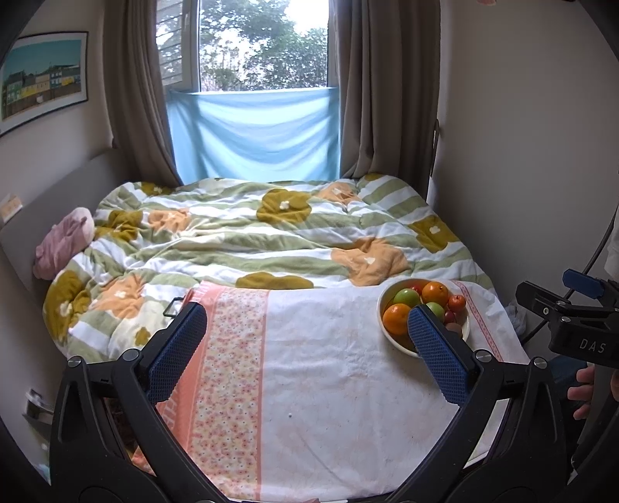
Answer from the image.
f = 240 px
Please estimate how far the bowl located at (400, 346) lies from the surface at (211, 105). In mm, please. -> 1586
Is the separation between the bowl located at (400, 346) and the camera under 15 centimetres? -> Nope
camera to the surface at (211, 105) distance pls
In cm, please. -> 127.2
